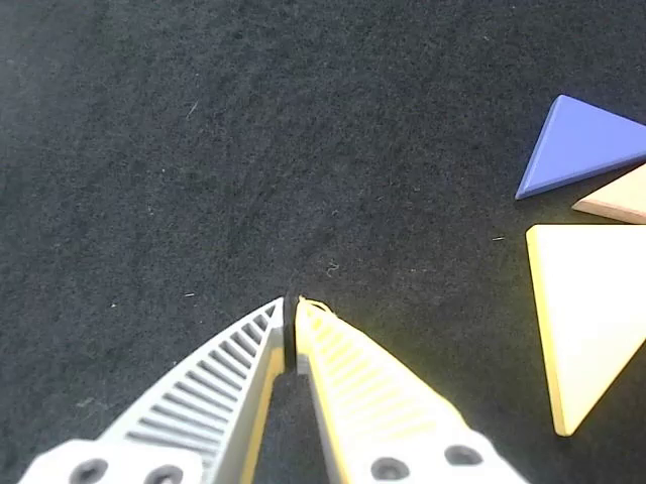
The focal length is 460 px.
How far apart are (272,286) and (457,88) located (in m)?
0.11

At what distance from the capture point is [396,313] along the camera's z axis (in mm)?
155

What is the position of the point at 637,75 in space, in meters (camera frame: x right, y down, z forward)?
(0.133, -0.066, 0.186)

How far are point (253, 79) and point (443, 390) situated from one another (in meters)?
0.14

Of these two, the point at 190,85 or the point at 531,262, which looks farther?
the point at 190,85

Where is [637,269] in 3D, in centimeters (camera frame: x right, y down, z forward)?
(10.4, 1.1, 14.7)

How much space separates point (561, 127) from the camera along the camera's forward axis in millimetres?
168

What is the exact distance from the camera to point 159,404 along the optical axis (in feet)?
0.29

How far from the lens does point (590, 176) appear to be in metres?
0.17

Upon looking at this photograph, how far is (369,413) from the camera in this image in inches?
3.44

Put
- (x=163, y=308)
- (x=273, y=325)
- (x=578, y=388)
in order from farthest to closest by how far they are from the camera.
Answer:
(x=163, y=308)
(x=578, y=388)
(x=273, y=325)

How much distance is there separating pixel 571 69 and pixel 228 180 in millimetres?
146

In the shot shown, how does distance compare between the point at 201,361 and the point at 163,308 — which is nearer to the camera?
the point at 201,361

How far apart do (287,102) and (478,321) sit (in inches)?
4.30

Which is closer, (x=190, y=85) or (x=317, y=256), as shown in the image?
(x=317, y=256)

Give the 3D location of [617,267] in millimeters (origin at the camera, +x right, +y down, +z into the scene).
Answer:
(98, 10, 148)

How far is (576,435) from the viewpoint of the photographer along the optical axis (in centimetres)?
14.2

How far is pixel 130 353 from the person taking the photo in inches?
5.98

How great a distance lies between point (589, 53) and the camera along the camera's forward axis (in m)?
0.19

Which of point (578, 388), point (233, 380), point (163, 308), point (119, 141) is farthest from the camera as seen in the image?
point (119, 141)

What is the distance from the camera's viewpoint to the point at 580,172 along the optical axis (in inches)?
6.45

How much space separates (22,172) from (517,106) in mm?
192

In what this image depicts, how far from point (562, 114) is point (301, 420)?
14.3cm
